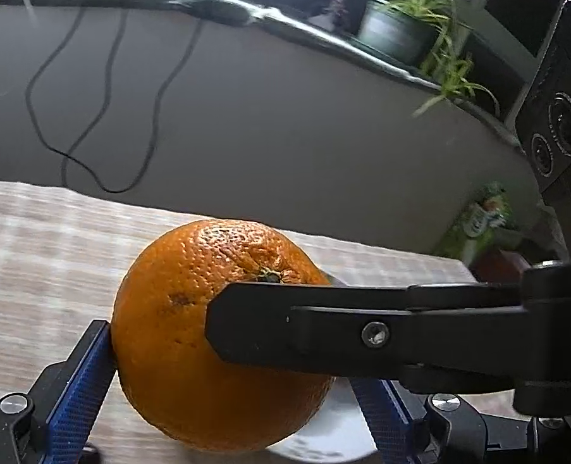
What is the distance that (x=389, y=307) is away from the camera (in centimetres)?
7.3

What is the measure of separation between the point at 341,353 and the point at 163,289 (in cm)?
5.0

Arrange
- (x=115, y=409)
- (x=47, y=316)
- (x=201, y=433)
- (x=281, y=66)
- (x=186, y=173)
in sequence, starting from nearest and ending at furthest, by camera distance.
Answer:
(x=201, y=433)
(x=115, y=409)
(x=47, y=316)
(x=281, y=66)
(x=186, y=173)

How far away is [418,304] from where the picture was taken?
6.8cm

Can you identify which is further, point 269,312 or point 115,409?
point 115,409

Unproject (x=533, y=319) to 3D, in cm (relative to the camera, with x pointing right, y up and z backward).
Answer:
(3.4, -1.2, -4.4)

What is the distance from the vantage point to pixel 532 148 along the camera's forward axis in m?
0.141

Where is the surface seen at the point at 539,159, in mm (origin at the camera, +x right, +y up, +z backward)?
(108, 29, -137)

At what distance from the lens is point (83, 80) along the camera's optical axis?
1.561ft

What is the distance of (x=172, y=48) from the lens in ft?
1.649

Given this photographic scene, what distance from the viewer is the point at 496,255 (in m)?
0.922

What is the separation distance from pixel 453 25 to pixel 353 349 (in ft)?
2.589

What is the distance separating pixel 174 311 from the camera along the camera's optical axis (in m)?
0.094

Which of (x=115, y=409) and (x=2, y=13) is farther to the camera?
(x=2, y=13)

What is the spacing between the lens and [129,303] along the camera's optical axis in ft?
0.324

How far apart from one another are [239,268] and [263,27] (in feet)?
1.766

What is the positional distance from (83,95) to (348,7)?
3.545 feet
